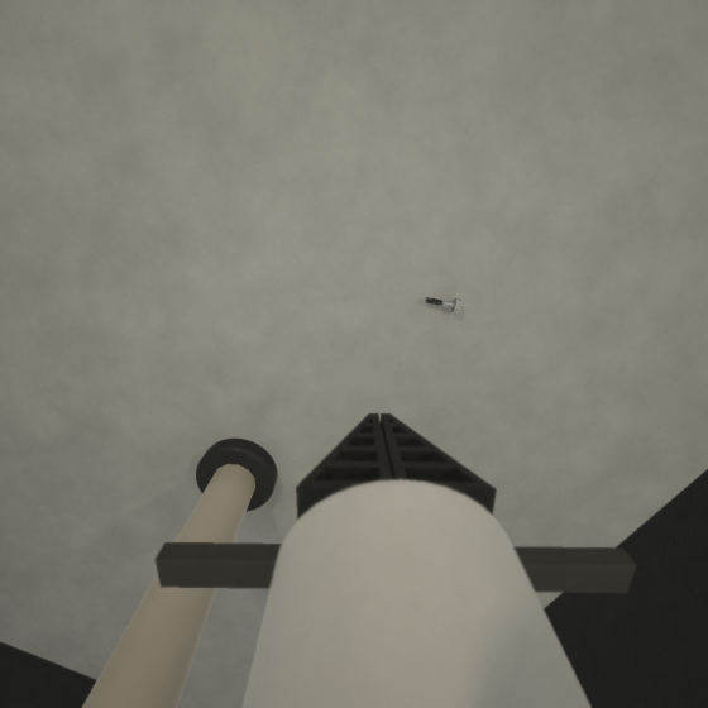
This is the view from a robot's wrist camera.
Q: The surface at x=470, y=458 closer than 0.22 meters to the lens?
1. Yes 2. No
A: 2
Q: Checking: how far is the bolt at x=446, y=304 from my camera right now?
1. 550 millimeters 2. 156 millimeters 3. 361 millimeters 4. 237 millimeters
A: 3
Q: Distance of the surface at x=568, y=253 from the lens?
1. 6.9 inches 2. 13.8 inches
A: 2
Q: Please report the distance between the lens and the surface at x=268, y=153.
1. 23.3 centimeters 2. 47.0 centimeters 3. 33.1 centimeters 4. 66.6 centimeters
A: 3
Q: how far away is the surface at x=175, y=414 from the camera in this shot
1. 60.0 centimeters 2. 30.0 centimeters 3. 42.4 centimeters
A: 3
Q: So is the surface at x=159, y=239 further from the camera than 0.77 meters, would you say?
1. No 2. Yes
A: 1
